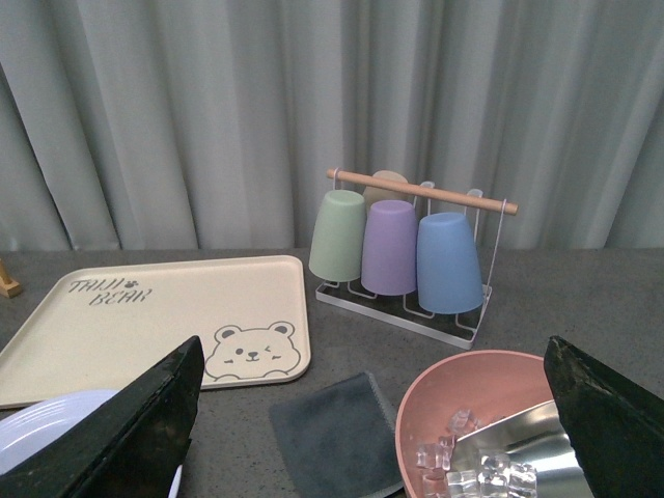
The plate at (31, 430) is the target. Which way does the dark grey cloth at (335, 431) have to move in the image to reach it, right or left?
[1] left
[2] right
1
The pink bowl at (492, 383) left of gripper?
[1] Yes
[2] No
2
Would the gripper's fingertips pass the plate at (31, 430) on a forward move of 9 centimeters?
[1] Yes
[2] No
2
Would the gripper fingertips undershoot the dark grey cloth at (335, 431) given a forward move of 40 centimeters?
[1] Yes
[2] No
2
